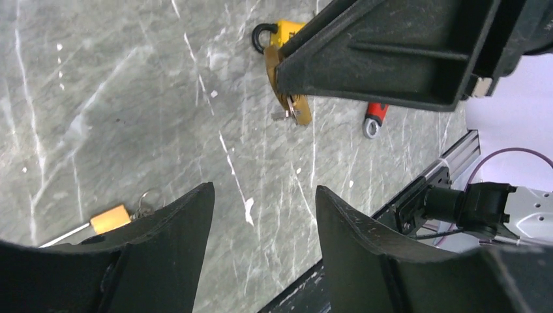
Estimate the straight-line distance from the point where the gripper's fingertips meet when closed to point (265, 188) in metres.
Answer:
0.183

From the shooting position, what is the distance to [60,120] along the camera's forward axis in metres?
0.215

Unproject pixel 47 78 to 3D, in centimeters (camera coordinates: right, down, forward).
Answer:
(-17.1, -6.0, 20.9)

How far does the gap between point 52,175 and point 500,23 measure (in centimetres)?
29.2

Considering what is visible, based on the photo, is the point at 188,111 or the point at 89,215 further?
the point at 188,111

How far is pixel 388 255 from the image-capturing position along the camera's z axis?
60 millimetres

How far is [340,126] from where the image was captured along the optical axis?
40.0 centimetres

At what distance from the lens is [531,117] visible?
23.63 inches

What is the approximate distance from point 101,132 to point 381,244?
238mm

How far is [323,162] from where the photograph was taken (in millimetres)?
385

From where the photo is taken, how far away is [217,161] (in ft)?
0.963

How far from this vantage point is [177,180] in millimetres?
270

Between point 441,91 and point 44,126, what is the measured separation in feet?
0.864

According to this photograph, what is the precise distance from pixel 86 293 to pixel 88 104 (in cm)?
21.7

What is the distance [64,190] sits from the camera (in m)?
0.219

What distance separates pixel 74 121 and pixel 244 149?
156 mm

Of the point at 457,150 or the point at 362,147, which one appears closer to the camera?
the point at 362,147

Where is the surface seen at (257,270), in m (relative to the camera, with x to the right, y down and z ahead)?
(-0.022, 0.133, 0.331)

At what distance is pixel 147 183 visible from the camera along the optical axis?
0.834 ft

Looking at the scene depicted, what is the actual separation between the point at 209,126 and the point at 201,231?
179 mm

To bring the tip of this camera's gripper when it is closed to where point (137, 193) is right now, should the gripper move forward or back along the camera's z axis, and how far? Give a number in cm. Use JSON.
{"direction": "forward", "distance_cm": 10.0}

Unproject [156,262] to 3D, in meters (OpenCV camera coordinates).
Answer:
(-0.033, 0.029, 0.077)

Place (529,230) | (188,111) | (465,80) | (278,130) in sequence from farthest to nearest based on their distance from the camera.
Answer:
(529,230), (278,130), (188,111), (465,80)

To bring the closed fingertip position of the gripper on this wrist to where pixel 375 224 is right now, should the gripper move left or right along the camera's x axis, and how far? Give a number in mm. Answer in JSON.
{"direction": "right", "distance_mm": 39}

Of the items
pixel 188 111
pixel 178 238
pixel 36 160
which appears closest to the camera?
pixel 178 238

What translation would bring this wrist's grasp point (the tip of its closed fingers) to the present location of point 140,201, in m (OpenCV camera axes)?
(-0.115, 0.022, 0.102)

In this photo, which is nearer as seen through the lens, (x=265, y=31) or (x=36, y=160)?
(x=36, y=160)
